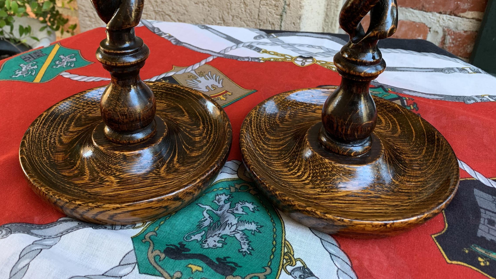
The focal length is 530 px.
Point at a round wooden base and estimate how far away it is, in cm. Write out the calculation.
Pixel: (343, 180)
Edge pixels: (241, 144), (456, 190)
Size in the image = sqrt((456 - 241)^2 + (190 - 144)^2) = 220 px
True size: about 13.6 cm
Depth = focal length * true size / size in the image = 530 * 13.6 / 220 = 32.8 cm
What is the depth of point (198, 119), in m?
0.366
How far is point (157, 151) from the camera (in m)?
0.336
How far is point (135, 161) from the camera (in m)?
0.329
